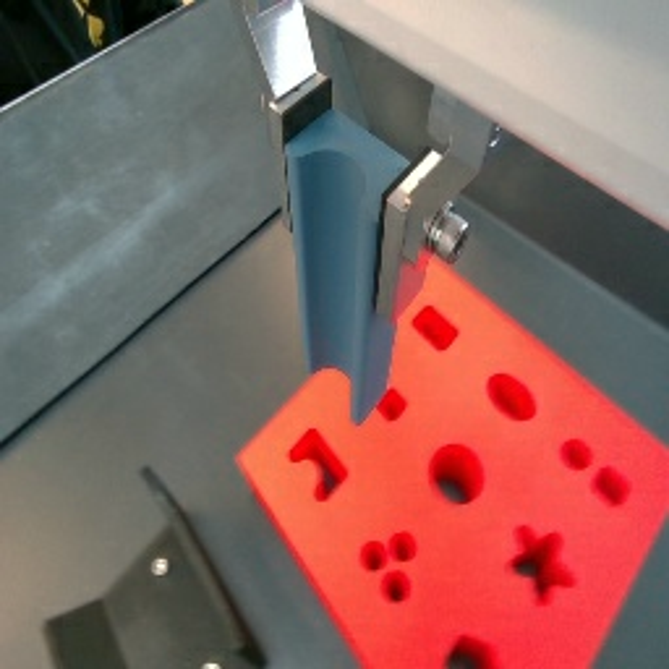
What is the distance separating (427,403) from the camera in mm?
318

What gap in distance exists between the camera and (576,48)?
0.058 meters

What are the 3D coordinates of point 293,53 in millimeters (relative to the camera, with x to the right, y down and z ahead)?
(-10, -66, 126)

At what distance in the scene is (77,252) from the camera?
423 millimetres

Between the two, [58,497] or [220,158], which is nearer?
[58,497]

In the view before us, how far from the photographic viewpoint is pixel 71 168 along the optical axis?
42.3cm

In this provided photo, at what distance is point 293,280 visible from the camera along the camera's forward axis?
45.8 centimetres

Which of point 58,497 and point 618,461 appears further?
point 58,497

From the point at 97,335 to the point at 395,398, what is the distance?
31.6 centimetres

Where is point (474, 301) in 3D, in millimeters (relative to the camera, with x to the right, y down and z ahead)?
(130, -21, 358)

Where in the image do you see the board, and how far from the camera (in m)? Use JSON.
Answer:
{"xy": [521, 492], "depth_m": 0.279}

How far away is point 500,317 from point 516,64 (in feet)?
1.013

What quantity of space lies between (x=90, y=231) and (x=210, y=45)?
218 millimetres

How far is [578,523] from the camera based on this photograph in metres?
0.266

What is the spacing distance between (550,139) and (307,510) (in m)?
0.257

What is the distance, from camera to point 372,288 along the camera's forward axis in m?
0.133

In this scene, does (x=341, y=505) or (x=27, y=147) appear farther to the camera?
(x=27, y=147)

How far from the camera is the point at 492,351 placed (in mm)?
333
